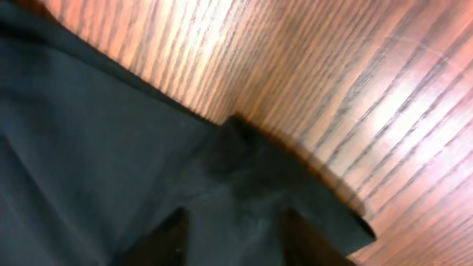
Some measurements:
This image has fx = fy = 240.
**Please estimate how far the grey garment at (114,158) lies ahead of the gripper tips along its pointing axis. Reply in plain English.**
The along-axis distance from the fingertips to the grey garment at (114,158) works out to 5.8cm.

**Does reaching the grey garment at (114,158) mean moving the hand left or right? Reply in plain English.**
In this image, the grey garment at (114,158) sits on the gripper's left.

